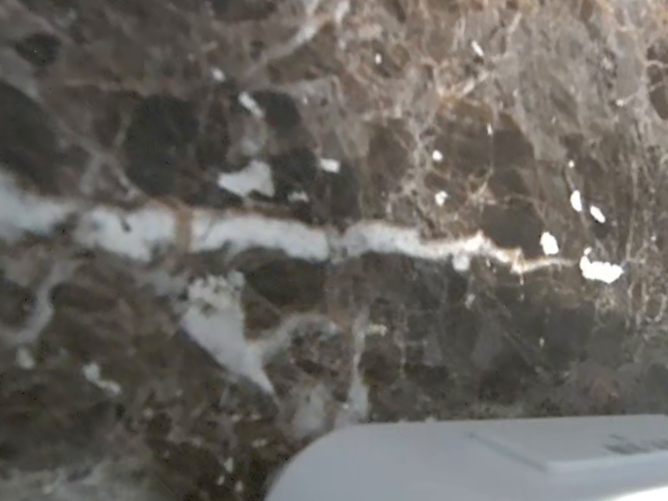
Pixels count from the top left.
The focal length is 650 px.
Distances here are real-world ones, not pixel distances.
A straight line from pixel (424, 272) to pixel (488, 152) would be 28 mm long.
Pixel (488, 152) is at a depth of 136 mm.
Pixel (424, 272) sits 129 mm from the camera.
